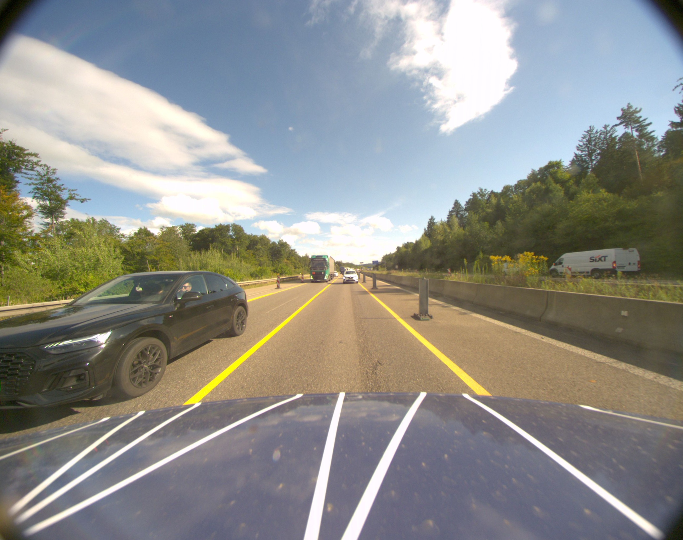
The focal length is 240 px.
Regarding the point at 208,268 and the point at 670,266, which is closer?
the point at 670,266

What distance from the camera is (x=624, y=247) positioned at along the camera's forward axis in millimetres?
22952

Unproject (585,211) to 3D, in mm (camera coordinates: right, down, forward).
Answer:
(26681, -6748, 26381)

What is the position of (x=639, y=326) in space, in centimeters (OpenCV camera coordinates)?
(541, 98, 438)

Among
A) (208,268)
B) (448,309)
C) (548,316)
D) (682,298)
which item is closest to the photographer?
(682,298)

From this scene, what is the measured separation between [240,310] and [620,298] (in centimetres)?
879

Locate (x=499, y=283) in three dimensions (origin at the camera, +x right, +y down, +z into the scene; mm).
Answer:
(6183, 426, 9482)

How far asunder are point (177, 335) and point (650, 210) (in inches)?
1470

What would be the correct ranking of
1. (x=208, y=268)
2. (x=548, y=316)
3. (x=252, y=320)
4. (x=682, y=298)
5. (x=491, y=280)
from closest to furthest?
(x=682, y=298)
(x=548, y=316)
(x=252, y=320)
(x=491, y=280)
(x=208, y=268)

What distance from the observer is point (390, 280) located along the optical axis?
30342mm

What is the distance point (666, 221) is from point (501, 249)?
25154 millimetres

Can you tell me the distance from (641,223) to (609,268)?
9881 millimetres

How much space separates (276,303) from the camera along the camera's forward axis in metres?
12.9

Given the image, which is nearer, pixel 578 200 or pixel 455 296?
pixel 455 296

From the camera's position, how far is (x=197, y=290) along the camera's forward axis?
4.77m

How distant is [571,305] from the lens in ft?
18.9

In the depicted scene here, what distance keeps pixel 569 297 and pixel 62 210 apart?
74031 mm

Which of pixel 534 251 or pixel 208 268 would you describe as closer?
pixel 534 251

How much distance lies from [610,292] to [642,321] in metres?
2.06

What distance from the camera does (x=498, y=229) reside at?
46.5m

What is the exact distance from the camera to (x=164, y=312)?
3.73 m

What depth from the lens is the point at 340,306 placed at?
36.5 ft

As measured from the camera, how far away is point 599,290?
6.48 m
